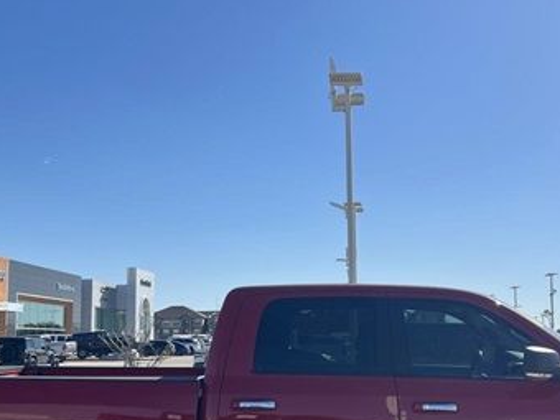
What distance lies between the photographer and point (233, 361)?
4656 mm

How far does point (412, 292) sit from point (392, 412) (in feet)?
2.64

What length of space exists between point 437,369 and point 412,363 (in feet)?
0.51

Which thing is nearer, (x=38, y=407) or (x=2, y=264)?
(x=38, y=407)

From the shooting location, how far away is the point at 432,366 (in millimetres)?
4556

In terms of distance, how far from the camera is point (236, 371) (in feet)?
15.1

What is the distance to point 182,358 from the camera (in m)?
45.2

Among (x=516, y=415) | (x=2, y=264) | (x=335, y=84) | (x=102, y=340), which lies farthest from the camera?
(x=2, y=264)

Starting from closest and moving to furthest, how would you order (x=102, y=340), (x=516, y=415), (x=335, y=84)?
(x=516, y=415) < (x=335, y=84) < (x=102, y=340)

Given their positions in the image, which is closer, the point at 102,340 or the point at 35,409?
the point at 35,409

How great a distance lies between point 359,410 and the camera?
4382mm

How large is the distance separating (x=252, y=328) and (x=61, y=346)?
42151 mm

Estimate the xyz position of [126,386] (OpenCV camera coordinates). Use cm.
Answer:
(-90, 105, 465)

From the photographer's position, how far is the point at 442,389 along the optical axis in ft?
14.4

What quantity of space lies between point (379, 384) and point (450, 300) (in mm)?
725

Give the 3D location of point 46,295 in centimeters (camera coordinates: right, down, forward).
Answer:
(-2093, 787, 7249)

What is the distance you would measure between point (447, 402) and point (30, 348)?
35192mm

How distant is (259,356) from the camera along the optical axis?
15.3 feet

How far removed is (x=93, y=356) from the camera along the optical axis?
47.1 m

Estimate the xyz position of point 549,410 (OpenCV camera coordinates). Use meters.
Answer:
(1.55, 1.16, 4.29)

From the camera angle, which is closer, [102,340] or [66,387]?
[66,387]

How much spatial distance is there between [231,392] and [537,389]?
1.79 meters

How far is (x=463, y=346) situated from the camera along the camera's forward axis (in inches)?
184
